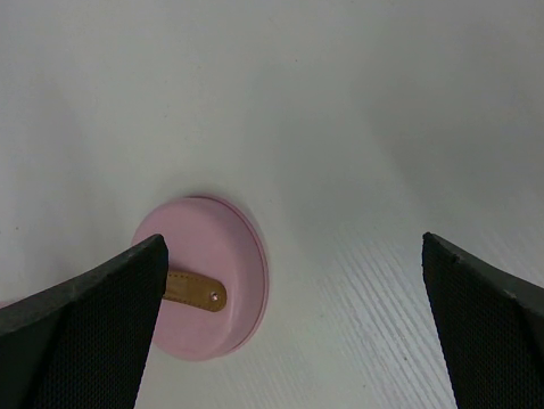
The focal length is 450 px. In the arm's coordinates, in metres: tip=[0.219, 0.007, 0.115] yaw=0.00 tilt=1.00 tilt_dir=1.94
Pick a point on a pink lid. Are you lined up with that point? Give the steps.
Pink lid: at (212, 240)
Where the gripper would land, going straight down: (387, 226)
Offset right in the picture ≈ -0.101 m
Offset up in the picture ≈ -0.010 m
Picture right, in the arm's axes = (cos(yaw), sin(yaw)) = (cos(0.00), sin(0.00)) = (1.000, 0.000)
Picture up, in the arm's axes = (-sin(yaw), cos(yaw)) = (0.000, 1.000)
Move = offset right · picture right + offset up · picture up = -0.101 · (1.000, 0.000) + (-0.010) · (0.000, 1.000) = (-0.101, -0.010) m
Target = tip + move = (0.219, 0.007) + (-0.101, -0.010) = (0.118, -0.003) m
Distance to move = √((-0.101)² + (-0.010)²) = 0.101 m
Lined up (within 0.02 m)? 0.101 ≥ 0.02, so no
